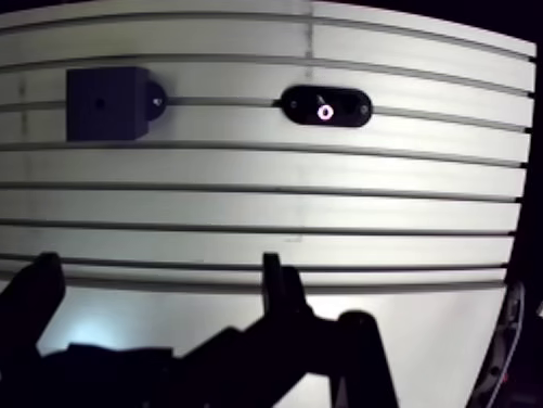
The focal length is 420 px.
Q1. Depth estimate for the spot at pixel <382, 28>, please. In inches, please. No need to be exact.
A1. 18 inches

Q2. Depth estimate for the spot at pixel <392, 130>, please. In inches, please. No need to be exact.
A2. 19 inches

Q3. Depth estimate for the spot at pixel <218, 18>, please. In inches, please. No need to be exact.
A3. 17 inches

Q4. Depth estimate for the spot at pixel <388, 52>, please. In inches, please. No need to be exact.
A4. 18 inches

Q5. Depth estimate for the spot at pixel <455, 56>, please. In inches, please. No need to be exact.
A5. 18 inches

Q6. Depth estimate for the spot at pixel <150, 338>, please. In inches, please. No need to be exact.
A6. 20 inches

